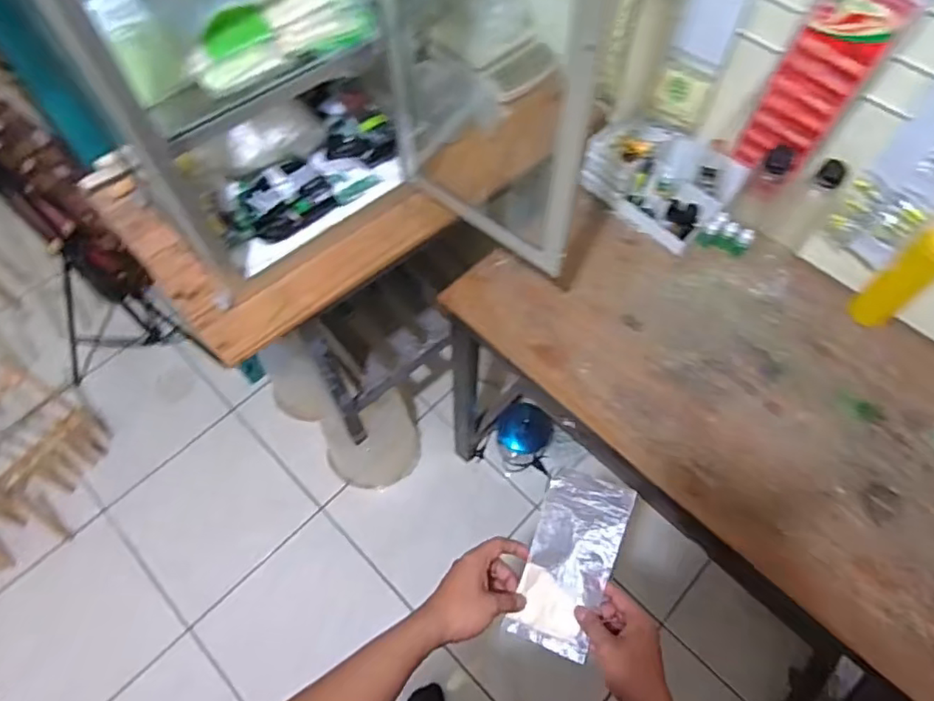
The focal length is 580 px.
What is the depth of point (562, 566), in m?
0.66
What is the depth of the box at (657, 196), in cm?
100.4
